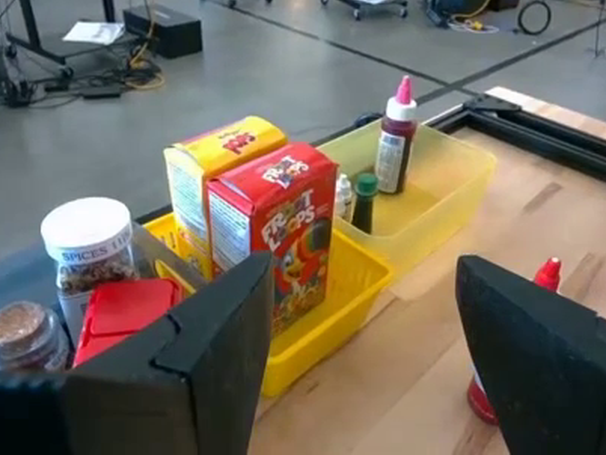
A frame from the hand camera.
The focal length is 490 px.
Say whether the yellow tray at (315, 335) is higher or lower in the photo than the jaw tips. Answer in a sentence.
The yellow tray at (315, 335) is lower in the photo.
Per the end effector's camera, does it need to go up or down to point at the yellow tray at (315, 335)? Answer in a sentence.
Go down to aim at the yellow tray at (315, 335).
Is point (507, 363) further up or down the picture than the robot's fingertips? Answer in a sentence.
Point (507, 363) is further down in the picture.
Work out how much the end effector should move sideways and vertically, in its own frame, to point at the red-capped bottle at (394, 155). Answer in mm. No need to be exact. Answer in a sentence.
The alignment correction needed for the red-capped bottle at (394, 155) in the tool frame is 58 mm to the right and 77 mm down.
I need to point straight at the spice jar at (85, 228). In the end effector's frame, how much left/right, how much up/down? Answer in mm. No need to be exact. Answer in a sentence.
To line the gripper up with the spice jar at (85, 228) in its own frame, it should move 135 mm to the left and 51 mm down.
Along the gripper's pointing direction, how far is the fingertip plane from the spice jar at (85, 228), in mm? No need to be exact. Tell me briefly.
Approximately 135 mm.
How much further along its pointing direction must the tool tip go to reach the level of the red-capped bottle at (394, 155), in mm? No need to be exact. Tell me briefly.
Roughly 362 mm.
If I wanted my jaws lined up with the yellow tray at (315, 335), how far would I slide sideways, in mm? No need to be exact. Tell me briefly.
Should be 15 mm to the left.
